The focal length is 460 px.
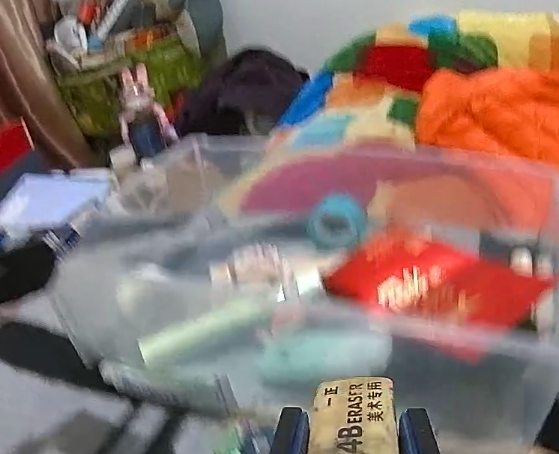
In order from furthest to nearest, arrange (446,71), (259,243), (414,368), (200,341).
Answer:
(446,71)
(259,243)
(200,341)
(414,368)

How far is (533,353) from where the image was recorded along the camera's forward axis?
126 millimetres

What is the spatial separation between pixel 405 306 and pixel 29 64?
6.466 ft

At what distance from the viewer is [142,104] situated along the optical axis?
1.228 meters

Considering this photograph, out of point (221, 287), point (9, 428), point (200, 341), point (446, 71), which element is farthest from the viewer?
point (446, 71)

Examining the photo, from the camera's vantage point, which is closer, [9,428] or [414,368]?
[414,368]

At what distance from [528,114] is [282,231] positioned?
1.284 feet

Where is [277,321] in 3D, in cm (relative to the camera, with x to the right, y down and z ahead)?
(-0.1, 3.5, 16.9)

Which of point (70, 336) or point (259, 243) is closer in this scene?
point (70, 336)

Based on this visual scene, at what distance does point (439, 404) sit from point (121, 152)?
1145mm

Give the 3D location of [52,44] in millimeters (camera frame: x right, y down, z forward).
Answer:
(-1047, -864, 1820)

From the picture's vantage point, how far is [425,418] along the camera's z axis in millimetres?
100

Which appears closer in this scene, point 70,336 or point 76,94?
point 70,336

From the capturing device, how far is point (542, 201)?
0.251m

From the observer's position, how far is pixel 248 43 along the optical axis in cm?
191.6

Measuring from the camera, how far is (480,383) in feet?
0.477

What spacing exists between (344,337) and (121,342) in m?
0.133

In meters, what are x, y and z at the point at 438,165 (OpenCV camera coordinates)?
(0.096, -0.040, 0.271)

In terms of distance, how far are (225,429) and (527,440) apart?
13.7cm

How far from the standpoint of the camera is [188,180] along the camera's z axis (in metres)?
0.340

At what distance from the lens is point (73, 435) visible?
0.211 m

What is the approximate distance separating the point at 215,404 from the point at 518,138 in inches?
19.23

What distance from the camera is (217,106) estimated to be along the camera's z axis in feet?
3.435
